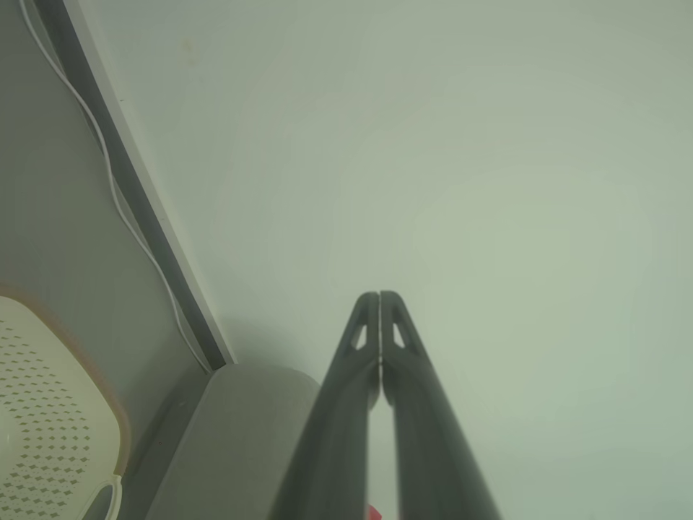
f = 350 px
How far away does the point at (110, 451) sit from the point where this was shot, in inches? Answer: 17.6 inches, roughly.
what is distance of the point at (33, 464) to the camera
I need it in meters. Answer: It's 0.444 meters away.
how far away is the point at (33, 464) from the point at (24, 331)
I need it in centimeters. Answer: roughly 20.2 centimeters
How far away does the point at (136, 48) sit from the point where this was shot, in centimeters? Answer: Close to 57.4 centimeters.
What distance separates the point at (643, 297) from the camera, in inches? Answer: The point at (643, 297) sits about 25.1 inches away.
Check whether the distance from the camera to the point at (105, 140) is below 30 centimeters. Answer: no
